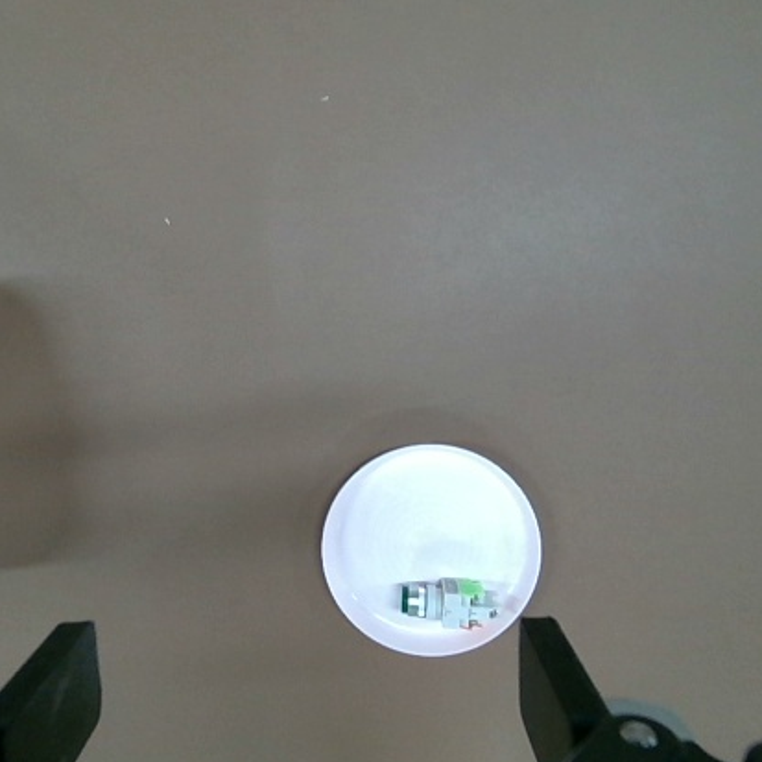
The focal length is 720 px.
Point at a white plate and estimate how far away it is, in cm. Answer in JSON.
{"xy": [428, 511], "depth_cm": 60.8}
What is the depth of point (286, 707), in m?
0.638
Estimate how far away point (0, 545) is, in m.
0.639
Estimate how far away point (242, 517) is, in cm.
62.4
